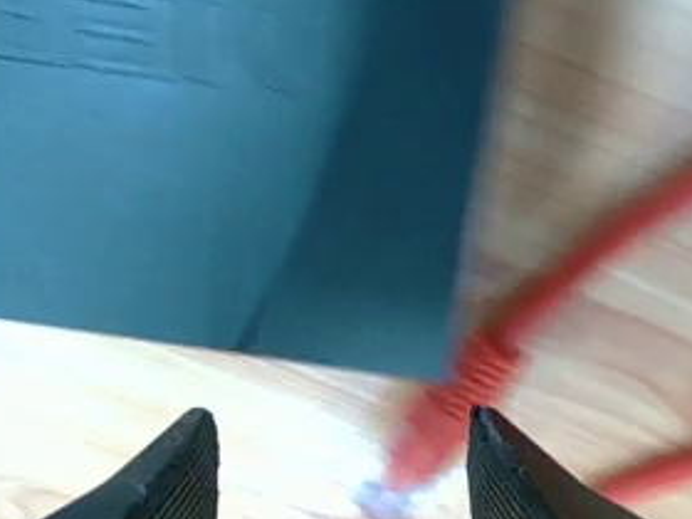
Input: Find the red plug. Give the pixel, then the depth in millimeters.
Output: (423, 441), 172 mm
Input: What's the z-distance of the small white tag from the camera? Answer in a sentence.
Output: I can't spot any small white tag.
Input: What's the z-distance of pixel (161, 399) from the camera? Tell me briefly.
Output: About 189 mm.
